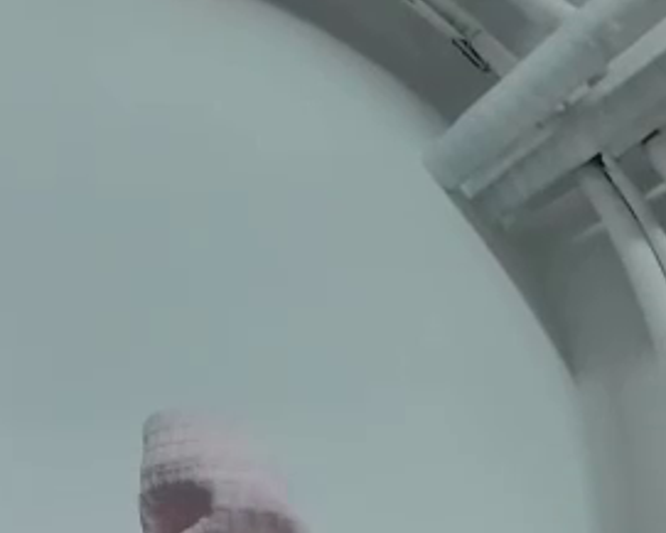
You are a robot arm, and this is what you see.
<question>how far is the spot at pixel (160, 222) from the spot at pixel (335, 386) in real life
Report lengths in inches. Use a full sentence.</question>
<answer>distance from the spot at pixel (335, 386) to the spot at pixel (160, 222) is roughly 11.9 inches</answer>
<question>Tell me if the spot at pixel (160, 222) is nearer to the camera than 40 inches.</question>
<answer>yes</answer>
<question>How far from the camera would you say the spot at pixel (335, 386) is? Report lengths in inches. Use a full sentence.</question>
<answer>Looking through the camera, the spot at pixel (335, 386) is about 18.2 inches away.</answer>
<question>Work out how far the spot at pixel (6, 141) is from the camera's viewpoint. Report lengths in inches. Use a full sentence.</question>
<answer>The camera is separated from the spot at pixel (6, 141) by 14.3 inches.</answer>
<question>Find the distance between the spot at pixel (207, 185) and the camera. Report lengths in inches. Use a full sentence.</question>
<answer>In this image, the depth of the spot at pixel (207, 185) is roughly 20.5 inches.</answer>
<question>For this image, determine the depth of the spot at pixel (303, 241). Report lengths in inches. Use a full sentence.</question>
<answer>The depth at the spot at pixel (303, 241) is 22.7 inches.</answer>
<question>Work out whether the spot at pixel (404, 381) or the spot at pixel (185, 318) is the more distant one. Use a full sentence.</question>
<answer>Checking the spot at pixel (404, 381) against the spot at pixel (185, 318), the farther from the camera turns out to be the spot at pixel (404, 381).</answer>
